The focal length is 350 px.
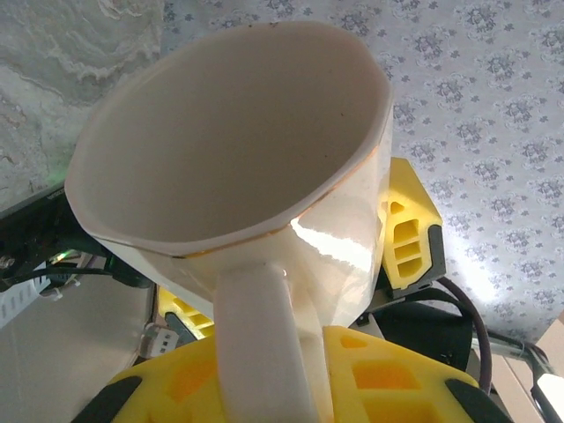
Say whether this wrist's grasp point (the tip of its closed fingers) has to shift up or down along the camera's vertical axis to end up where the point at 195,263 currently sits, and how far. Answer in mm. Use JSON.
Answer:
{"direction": "up", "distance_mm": 25}

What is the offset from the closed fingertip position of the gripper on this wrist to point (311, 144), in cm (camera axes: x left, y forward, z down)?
(-0.8, 3.3, -6.0)

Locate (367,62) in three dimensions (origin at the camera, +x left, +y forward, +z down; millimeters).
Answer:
(-23, 97, -42)

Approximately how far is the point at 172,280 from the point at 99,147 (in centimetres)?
4.4

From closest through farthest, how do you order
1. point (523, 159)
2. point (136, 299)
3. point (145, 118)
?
1. point (145, 118)
2. point (523, 159)
3. point (136, 299)

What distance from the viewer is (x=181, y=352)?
0.072 m

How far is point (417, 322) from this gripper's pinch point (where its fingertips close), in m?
0.171

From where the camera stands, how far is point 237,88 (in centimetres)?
12.1

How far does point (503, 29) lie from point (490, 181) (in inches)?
10.38

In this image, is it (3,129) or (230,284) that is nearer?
(230,284)

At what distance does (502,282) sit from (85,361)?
840 millimetres

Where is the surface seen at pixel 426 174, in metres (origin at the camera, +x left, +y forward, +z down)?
(-0.273, 0.672, -0.073)

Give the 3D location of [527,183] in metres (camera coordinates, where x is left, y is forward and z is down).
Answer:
(-0.464, 0.659, -0.055)

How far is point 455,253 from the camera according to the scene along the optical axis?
73.8cm

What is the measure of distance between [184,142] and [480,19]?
62.6 cm

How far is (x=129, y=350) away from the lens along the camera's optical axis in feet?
2.609

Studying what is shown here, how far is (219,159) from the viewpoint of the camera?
13.1cm

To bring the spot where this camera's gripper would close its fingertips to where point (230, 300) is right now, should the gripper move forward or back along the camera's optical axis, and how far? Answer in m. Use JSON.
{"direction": "back", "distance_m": 0.030}

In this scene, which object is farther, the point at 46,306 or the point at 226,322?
the point at 46,306

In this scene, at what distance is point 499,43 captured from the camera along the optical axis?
1.853 ft

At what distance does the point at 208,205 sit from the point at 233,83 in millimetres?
46

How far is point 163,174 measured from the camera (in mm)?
117

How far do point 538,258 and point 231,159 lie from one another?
81.8cm

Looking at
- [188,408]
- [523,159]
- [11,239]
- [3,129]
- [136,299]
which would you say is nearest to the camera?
[188,408]

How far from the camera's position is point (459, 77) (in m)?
0.593

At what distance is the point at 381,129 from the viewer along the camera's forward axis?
80 mm

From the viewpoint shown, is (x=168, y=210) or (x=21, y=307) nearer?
(x=168, y=210)
